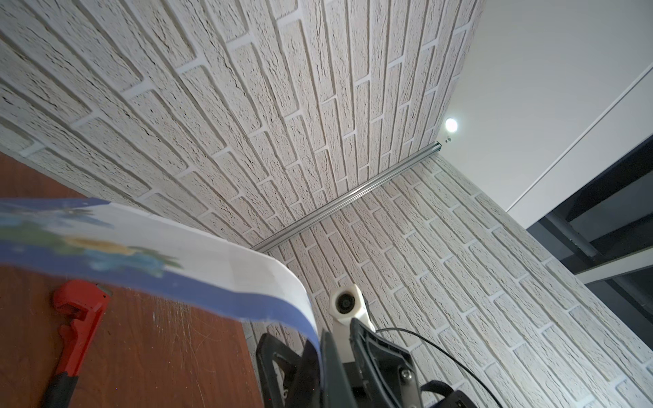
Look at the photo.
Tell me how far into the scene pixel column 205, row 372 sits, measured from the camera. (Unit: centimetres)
48.5
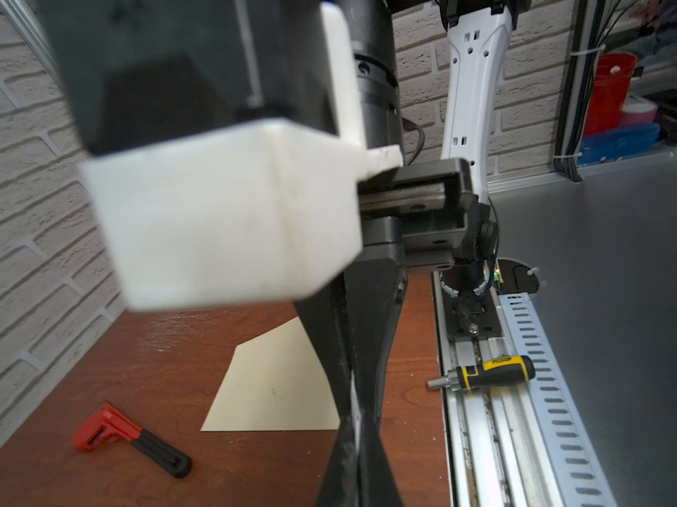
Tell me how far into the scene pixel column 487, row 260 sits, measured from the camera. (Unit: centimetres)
39.6
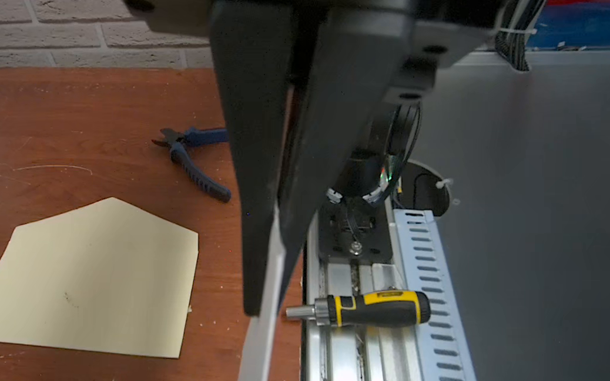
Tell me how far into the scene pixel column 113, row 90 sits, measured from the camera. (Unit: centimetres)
59.9
